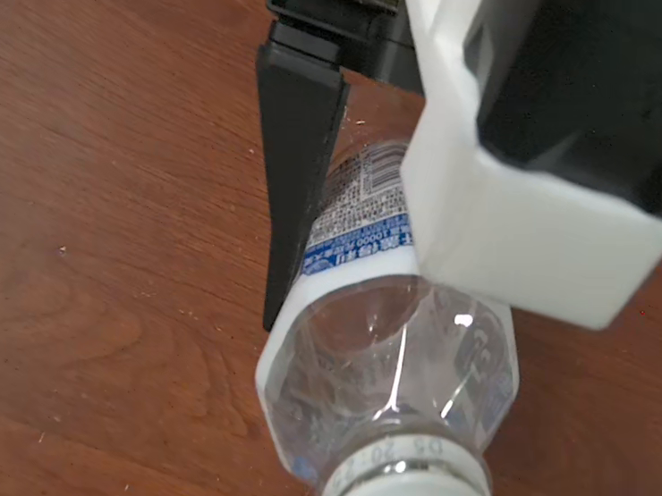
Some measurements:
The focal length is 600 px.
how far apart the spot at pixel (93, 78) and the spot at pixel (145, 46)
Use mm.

30 millimetres.

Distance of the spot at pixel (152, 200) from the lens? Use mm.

322 millimetres.

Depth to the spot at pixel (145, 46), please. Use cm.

32.9 centimetres.

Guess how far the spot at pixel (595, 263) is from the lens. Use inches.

2.7 inches.

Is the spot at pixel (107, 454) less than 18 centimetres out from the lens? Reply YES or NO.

NO.

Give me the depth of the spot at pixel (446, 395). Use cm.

11.3 centimetres.

